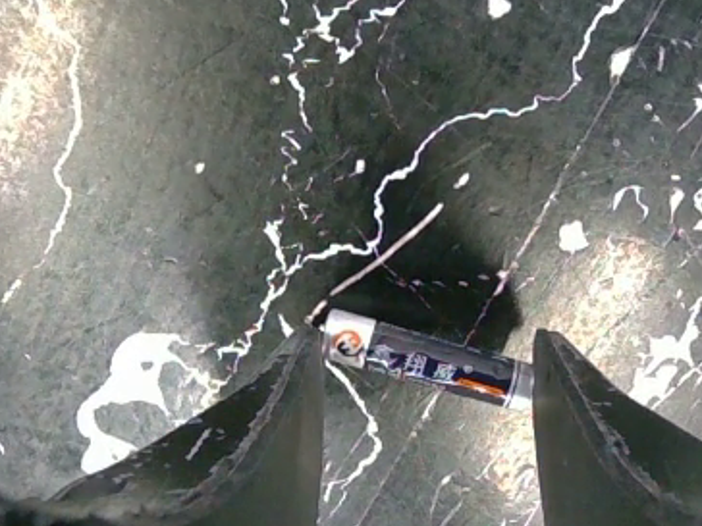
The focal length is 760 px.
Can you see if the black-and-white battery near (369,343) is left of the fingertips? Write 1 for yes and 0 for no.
1
